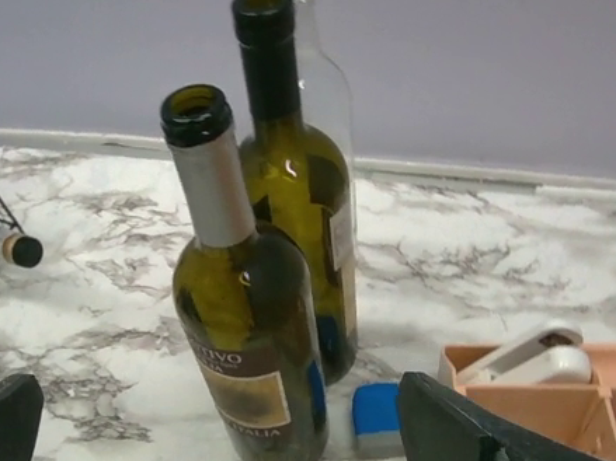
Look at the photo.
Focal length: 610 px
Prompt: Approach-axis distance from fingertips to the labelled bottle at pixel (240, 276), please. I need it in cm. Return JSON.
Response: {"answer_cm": 11.8}

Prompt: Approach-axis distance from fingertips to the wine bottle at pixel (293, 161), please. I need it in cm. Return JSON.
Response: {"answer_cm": 19.4}

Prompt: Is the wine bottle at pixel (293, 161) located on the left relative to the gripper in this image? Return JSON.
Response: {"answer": false}

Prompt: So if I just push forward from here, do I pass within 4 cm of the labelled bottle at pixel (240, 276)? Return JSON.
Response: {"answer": false}

